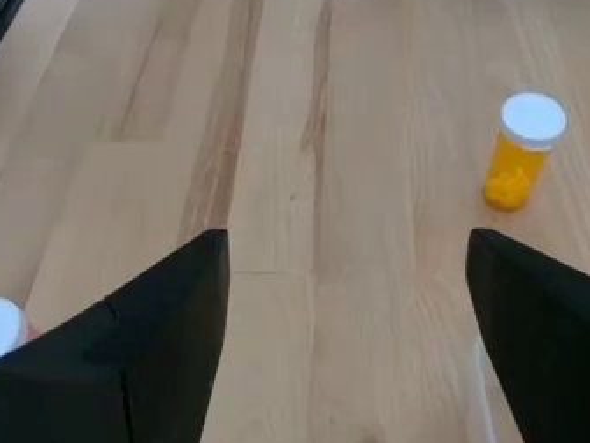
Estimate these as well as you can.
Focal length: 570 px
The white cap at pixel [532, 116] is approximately 1.0 inches in width.
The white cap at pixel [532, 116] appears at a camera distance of 9.3 inches.
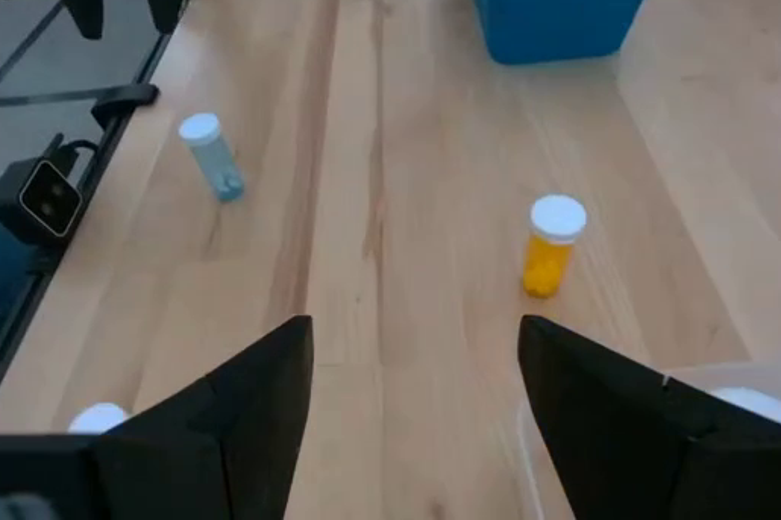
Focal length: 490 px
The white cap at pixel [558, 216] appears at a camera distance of 9.4 inches.
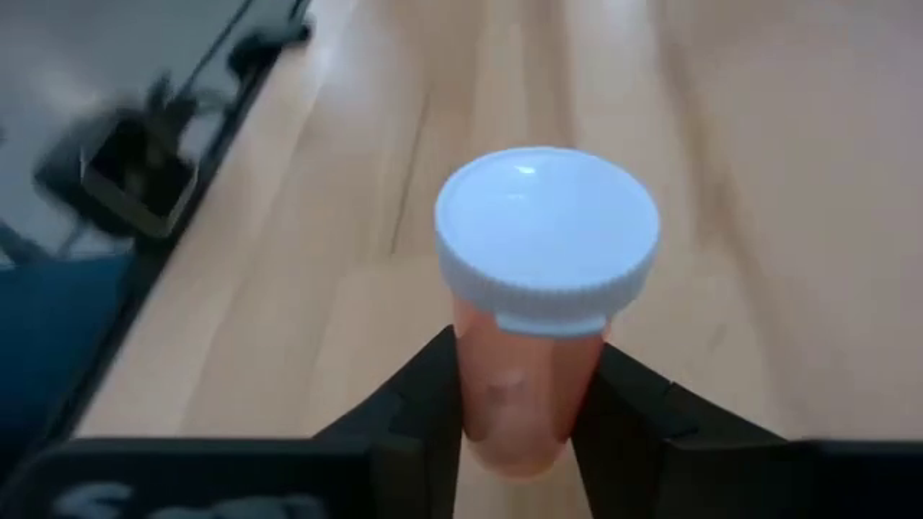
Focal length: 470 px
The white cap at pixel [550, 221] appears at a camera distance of 2.2 inches.
